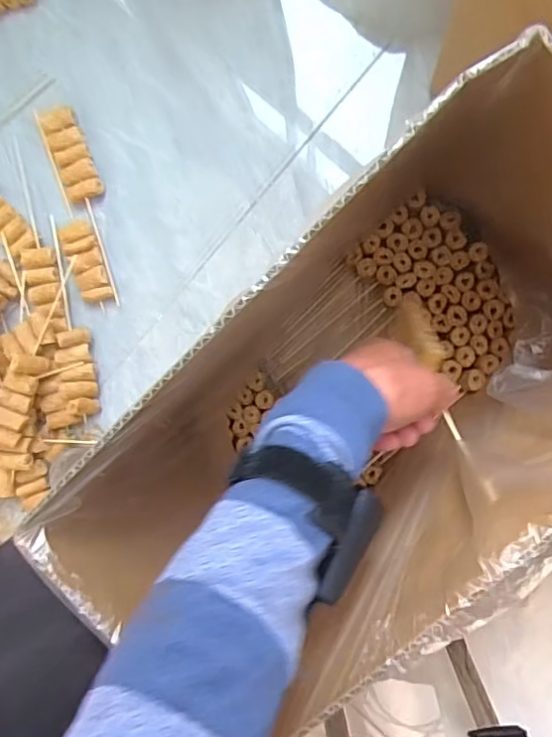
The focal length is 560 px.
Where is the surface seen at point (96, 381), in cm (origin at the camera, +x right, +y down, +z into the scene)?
(-20.6, 1.5, 64.8)

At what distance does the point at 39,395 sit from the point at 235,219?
298 millimetres

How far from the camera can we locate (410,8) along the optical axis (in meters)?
0.540

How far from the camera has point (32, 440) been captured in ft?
2.084

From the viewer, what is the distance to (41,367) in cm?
62.5

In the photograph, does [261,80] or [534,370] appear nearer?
[534,370]

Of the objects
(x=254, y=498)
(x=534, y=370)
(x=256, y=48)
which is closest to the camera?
(x=254, y=498)

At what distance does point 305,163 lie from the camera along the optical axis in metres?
0.611

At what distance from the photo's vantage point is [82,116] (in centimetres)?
63.2

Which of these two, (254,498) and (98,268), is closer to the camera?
(254,498)

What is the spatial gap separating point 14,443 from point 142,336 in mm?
181

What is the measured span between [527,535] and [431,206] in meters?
0.347

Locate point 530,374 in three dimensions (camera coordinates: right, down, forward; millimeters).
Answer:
(187, 5, 414)

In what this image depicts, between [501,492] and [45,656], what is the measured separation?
323 mm

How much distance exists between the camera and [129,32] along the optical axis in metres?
0.623

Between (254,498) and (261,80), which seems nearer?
(254,498)

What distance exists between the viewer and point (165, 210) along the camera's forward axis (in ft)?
2.066

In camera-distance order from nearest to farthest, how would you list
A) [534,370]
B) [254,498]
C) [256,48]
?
[254,498] → [534,370] → [256,48]

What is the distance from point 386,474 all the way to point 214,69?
0.471m

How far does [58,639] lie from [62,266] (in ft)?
1.304

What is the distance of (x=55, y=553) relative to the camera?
1.067 feet

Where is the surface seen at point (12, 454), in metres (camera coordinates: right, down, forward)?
(-0.291, 0.095, 0.625)

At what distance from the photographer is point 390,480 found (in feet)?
1.822
